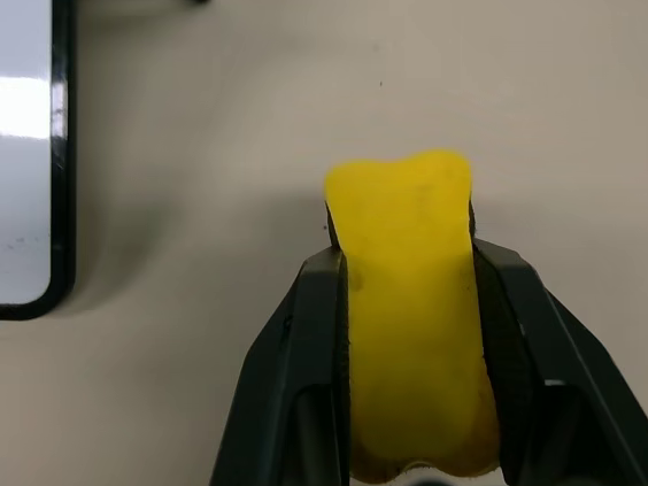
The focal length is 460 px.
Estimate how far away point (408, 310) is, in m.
0.086
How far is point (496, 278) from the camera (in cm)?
7.8
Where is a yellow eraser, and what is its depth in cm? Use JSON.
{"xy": [407, 287], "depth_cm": 8.9}
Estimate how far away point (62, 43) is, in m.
0.123
